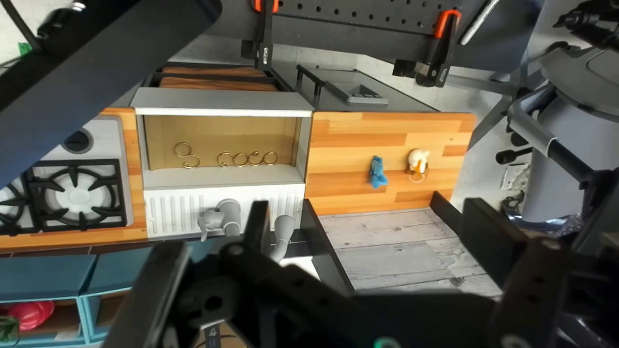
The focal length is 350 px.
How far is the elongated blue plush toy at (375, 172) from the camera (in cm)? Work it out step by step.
Actual size ≈ 6.4 cm
Edges: (372, 159), (379, 185)
Size in the image = √((379 − 372)² + (185 − 159)²) = 27 px
Depth = focal length × actual size / size in the image = 350 × 6.4 / 27 = 83.0 cm
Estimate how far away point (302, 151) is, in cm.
78.6
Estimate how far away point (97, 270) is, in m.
0.618
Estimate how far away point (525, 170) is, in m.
1.884
